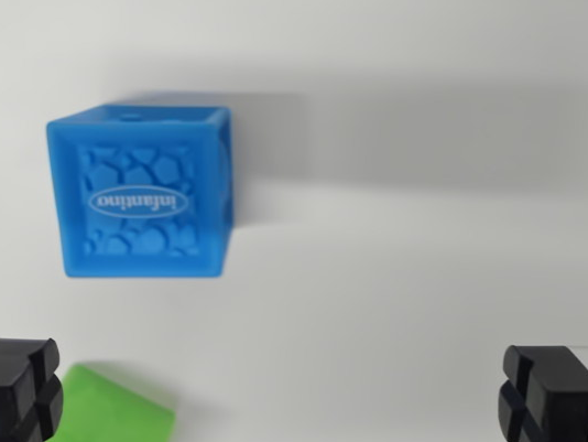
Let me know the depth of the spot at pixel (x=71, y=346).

10 inches

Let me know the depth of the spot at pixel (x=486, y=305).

10 inches

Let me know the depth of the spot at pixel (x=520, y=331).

10 inches

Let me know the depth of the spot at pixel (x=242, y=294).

10 inches

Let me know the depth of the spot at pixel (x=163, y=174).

7 inches

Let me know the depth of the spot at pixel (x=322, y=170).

9 inches

